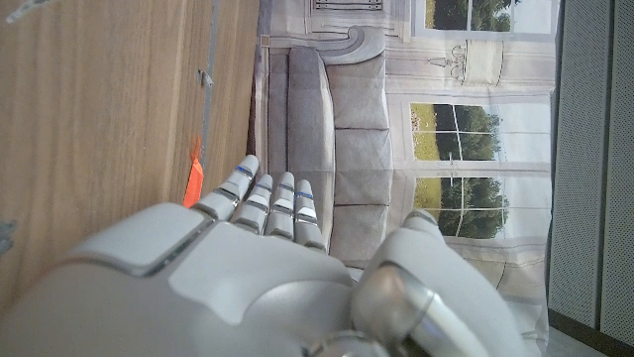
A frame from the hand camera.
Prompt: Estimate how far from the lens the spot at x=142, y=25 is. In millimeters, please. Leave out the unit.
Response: 175

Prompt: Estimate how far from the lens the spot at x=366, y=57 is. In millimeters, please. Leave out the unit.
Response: 594

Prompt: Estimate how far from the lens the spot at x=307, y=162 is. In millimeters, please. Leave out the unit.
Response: 561

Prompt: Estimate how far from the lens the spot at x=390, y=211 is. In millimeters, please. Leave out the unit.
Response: 594

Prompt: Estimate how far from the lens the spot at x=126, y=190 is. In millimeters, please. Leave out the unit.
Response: 174

